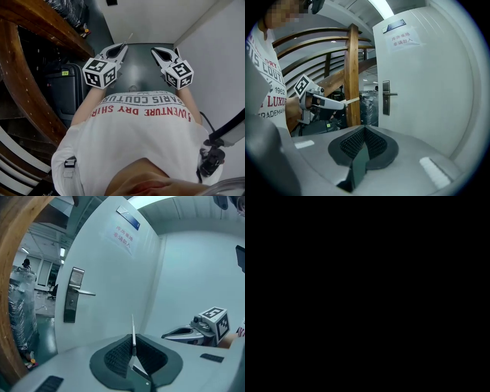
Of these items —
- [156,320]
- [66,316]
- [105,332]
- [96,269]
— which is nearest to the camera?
[66,316]

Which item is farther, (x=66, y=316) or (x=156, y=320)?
(x=156, y=320)

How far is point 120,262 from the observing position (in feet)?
1.963

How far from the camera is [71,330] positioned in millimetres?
426

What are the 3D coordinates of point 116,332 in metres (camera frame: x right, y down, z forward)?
(-0.060, 0.374, 0.665)

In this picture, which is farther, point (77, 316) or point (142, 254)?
point (142, 254)

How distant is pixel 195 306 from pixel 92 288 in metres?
0.989

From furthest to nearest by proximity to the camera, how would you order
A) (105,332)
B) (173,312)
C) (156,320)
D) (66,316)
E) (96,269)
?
(156,320) → (173,312) → (105,332) → (96,269) → (66,316)

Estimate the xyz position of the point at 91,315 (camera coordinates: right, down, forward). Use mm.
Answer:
(-228, 151, 509)

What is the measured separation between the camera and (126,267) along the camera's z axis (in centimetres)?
64.1

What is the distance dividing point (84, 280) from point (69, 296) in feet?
0.446

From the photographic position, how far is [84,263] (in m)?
0.442

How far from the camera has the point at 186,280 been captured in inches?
25.73

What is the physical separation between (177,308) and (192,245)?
34.29 inches

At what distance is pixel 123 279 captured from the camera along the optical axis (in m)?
0.637

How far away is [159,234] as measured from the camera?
0.943m

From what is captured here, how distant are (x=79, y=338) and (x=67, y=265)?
1.616 feet

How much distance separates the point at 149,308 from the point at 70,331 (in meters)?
0.851

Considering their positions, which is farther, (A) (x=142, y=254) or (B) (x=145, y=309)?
(B) (x=145, y=309)

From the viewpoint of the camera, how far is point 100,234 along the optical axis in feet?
1.510

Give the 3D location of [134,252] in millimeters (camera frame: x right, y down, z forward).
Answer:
(110, -411, 673)

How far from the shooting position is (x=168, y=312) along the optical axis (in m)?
0.734

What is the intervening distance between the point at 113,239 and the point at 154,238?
0.680 metres
